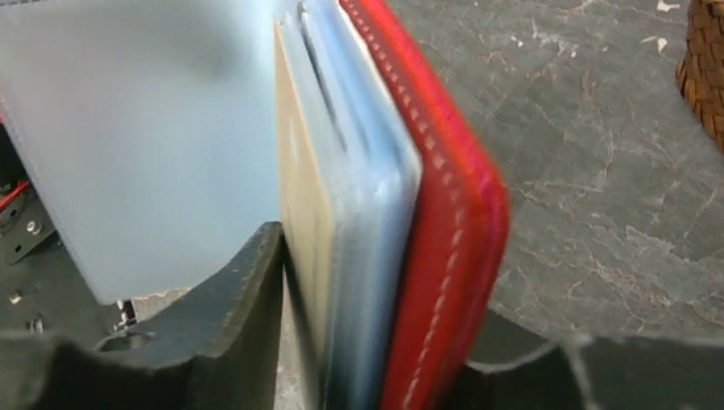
Query: Do you think pixel x=638, y=277 or the card holder seen at x=455, y=207 is closer to the camera? Answer in a sentence.
Result: In the comparison between pixel x=638, y=277 and the card holder seen at x=455, y=207, the closer to the camera is the card holder seen at x=455, y=207.
Query: Compute the norm of the vector from pixel x=189, y=78 to the card holder seen at x=455, y=207. Answer in inches. Answer in a sentence.
Result: The 3D distance between pixel x=189, y=78 and the card holder seen at x=455, y=207 comes to 3.7 inches.
Query: What's the distance from my viewpoint to pixel x=441, y=50? Answer in inches. Answer in a sentence.
Result: From the viewpoint of this photo, pixel x=441, y=50 is 13.8 inches away.
Query: Which is closer to the camera if you compare pixel x=189, y=78 and pixel x=503, y=98? Answer in a sentence.
Result: Out of pixel x=189, y=78 and pixel x=503, y=98, closest to the camera is pixel x=189, y=78.
